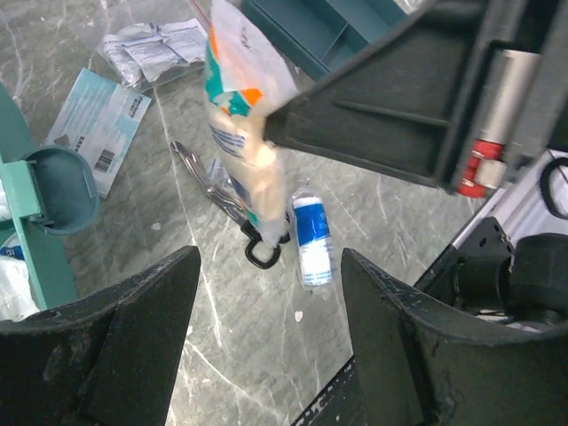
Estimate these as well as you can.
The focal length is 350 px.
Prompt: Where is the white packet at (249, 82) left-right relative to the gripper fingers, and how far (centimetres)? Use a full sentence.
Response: Centering the tool tip on the white packet at (249, 82) calls for a sideways translation of 1.6 cm to the left.

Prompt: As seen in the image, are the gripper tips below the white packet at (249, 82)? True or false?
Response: True.

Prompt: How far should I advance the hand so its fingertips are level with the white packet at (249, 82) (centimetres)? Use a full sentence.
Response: Projected onto the approach axis, the distance from the fingertips to the white packet at (249, 82) comes to 5.2 cm.

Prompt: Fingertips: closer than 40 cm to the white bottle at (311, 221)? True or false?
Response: True.

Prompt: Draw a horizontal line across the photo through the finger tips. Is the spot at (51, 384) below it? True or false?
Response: True.

